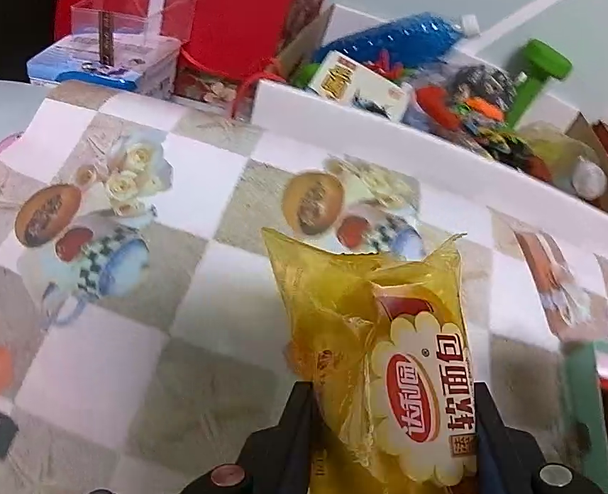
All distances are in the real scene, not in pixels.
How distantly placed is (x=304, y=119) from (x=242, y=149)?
75 millimetres

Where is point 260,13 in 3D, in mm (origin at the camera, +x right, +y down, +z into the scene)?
(-54, -238, 401)

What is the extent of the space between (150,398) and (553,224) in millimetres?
351

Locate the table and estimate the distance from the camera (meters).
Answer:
(118,334), 0.206 meters

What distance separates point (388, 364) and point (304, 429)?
0.024 metres

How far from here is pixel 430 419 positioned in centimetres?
8.7

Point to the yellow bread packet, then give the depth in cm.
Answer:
[388, 399], 9.0 cm

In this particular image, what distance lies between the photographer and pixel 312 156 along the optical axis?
1.007 ft

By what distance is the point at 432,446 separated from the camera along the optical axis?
85 mm

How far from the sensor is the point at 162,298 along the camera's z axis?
0.740ft

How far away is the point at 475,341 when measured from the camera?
25.2 centimetres

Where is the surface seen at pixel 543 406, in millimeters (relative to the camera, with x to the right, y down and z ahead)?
(147, 99, 228)

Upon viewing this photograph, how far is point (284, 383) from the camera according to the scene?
20.9 centimetres

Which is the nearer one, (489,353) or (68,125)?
(489,353)

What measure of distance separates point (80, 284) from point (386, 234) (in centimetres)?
19.2

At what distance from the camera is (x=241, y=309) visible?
0.232 m

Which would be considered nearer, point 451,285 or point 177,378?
point 451,285

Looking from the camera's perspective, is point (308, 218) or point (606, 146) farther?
point (606, 146)

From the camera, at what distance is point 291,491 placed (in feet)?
0.251
